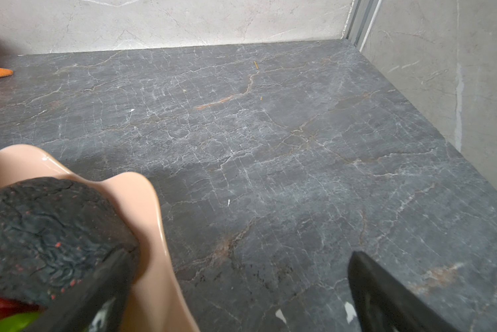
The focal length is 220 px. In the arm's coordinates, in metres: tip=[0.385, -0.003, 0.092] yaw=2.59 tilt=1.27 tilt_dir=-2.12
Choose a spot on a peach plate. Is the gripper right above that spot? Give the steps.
Peach plate: pixel (143, 218)
Going straight down, the gripper lands at: (242, 307)
Gap right in the image ≈ -0.059 m
Gap up in the image ≈ 0.027 m
Image right, in the arm's axes = (cos(yaw), sin(yaw)) = (cos(2.59), sin(2.59)) = (-0.852, 0.524)
Image up, in the arm's axes = (-sin(yaw), cos(yaw)) = (-0.524, -0.852)
Move = gap right × image right + gap up × image up = -0.059 × (-0.852, 0.524) + 0.027 × (-0.524, -0.852) = (0.036, -0.054) m
Target = tip + move = (0.385, -0.003) + (0.036, -0.054) = (0.421, -0.057) m
Length of the move = √(0.036² + (-0.054)²) = 0.065 m
Lined up (within 0.02 m)? 0.065 ≥ 0.02, so no
